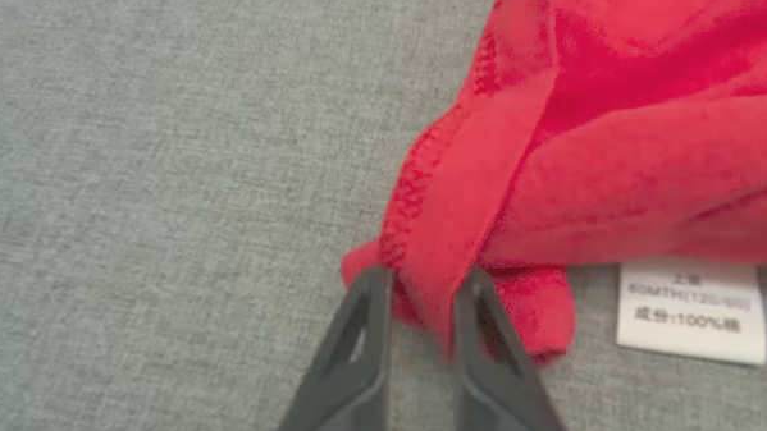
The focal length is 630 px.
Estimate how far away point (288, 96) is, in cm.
15.2
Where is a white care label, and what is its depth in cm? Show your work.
Pixel: (689, 299)
Edges: (619, 299), (763, 316)
Span in pixels = √((763 - 619)² + (316 - 299)²) = 145 px
Physical span ≈ 2.6 cm
Distance = focal length × physical span / span in pixels = 630 × 2.6 / 145 = 11.3 cm
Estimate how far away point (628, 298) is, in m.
0.117
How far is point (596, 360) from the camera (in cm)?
11.2
